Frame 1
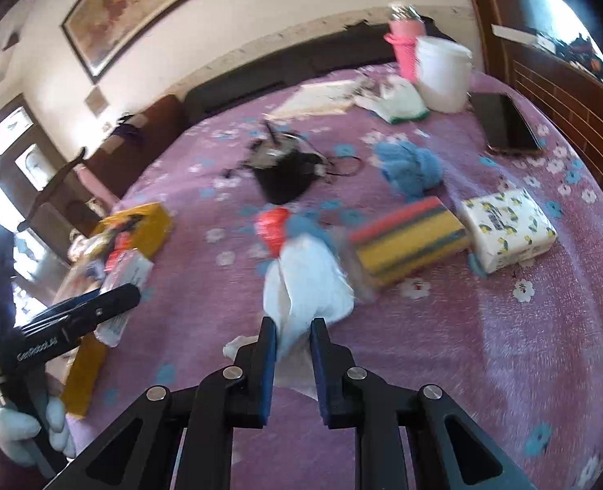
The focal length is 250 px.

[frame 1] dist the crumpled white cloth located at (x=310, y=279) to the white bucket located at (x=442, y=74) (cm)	33.4
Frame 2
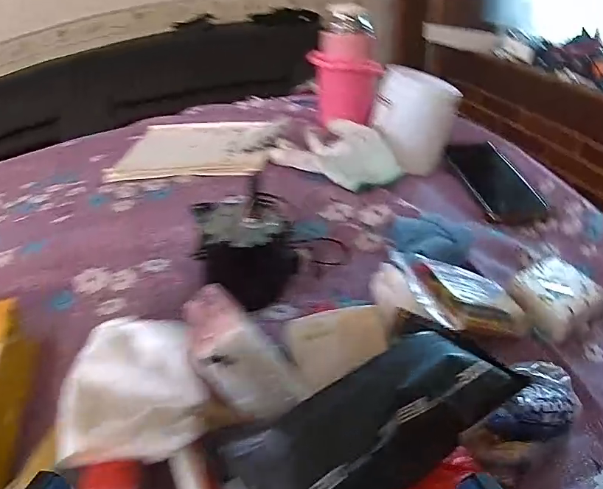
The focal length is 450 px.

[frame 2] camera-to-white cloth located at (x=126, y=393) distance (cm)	16.8
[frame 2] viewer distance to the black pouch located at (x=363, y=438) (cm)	14.1
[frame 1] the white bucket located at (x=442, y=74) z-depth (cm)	24.1
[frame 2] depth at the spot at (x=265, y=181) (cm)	48.0
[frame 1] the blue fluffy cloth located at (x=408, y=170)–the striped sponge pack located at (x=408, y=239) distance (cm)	6.3
